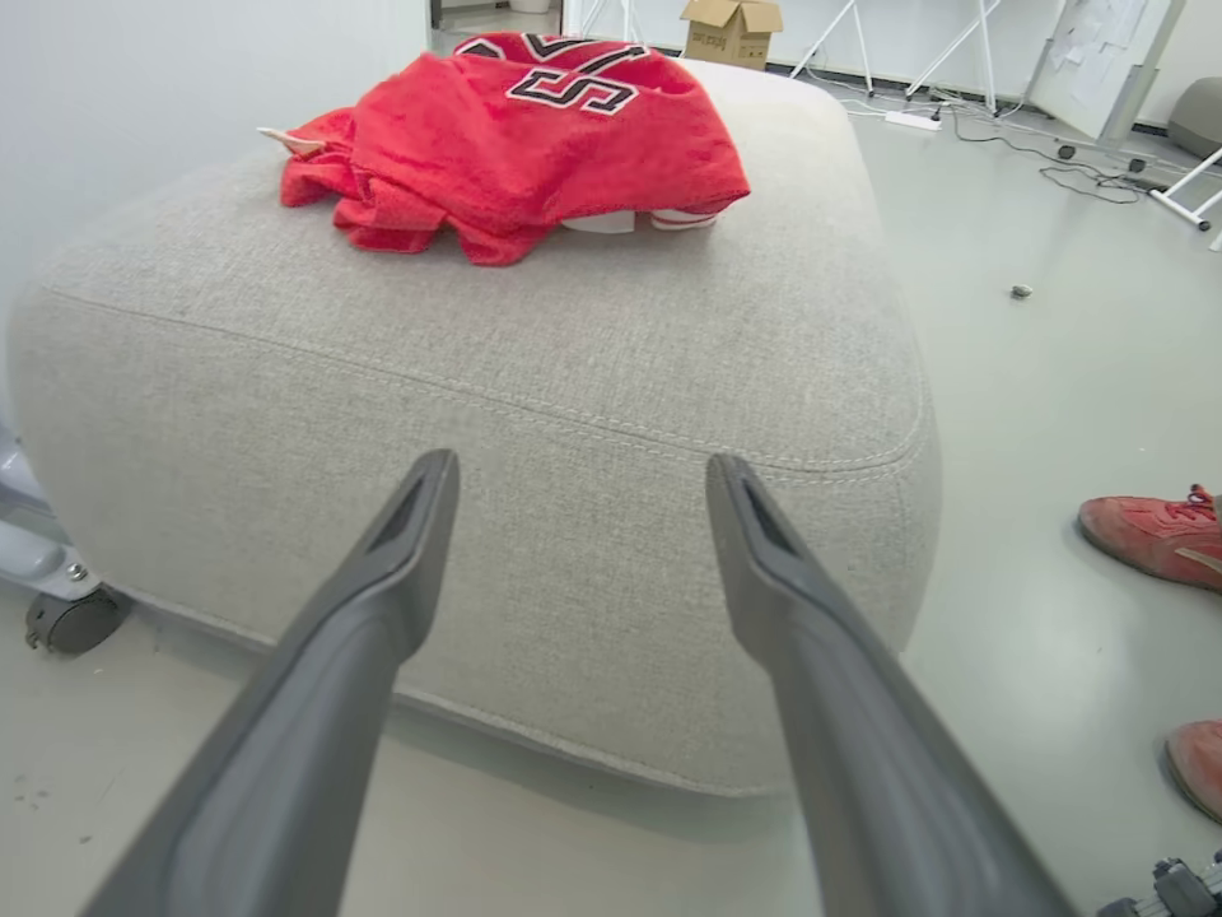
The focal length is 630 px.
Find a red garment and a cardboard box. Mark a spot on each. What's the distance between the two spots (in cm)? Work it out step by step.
Red garment: at (531, 131), depth ≈ 31.4 cm
Cardboard box: at (712, 40), depth ≈ 262.5 cm
Offset in the image plane ≈ 168.6 cm
Depth offset = 262.5 − 31.4 = 231.1 cm
Distance = √(offset in the image plane² + depth offset²) = √(168.6² + 231.1²) = 286.1 cm
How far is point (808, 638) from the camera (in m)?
0.07
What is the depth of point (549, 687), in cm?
33.2
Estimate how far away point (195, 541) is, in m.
0.36
